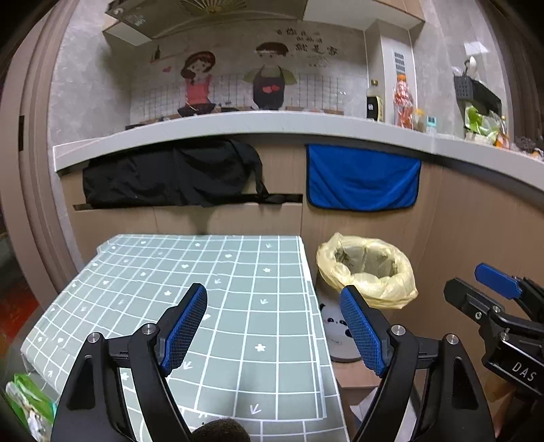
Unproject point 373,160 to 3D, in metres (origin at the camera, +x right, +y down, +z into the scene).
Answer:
(0.274, -0.186, 0.501)

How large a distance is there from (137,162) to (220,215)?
30.3cm

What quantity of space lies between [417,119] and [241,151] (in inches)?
29.41

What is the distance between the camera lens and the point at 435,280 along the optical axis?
0.489 meters

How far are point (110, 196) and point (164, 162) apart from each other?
0.254 metres

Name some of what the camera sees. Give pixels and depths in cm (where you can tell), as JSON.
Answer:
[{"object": "blue towel", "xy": [360, 179], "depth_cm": 52.1}, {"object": "black cloth", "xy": [170, 177], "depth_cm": 51.1}, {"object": "green packet", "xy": [27, 401]}, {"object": "green grid cloth", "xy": [204, 272], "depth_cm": 44.0}, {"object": "counter", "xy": [272, 126], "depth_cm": 45.8}]

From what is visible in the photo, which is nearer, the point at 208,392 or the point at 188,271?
the point at 208,392

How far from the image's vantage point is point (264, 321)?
321 millimetres

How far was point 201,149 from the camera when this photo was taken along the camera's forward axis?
1.619 feet

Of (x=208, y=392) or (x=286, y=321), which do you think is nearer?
(x=208, y=392)

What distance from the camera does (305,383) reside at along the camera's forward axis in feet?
0.712

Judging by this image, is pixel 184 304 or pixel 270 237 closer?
pixel 184 304

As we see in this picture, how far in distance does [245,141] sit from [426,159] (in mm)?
544

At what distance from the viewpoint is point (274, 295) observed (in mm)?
380

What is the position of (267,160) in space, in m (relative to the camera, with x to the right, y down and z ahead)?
(-0.015, -0.176, 0.517)

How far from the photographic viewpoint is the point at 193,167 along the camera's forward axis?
0.515 metres

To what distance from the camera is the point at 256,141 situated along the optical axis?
1.627ft

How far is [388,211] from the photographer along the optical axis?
56.8cm
